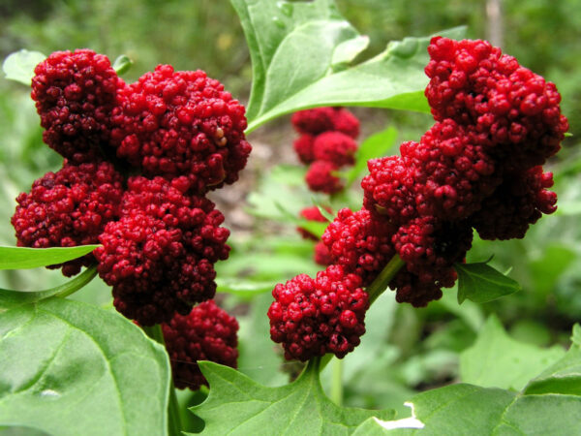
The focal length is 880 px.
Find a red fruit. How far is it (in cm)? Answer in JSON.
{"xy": [199, 343], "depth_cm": 13.4}
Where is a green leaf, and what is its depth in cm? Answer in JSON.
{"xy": [504, 359], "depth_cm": 16.9}
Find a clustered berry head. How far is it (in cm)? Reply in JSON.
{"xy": [440, 185], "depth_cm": 10.9}
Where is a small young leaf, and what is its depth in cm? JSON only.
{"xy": [482, 283], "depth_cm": 11.5}
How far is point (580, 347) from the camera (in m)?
0.125
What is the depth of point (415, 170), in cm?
11.2
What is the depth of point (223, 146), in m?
0.120
